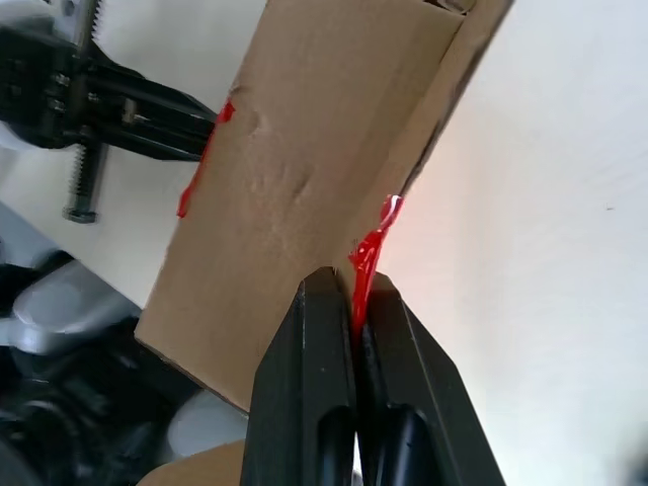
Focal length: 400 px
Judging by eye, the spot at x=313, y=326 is 6.7 cm from the camera.
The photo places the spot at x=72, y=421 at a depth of 34.4 cm.
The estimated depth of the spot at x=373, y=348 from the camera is 6.5 cm.
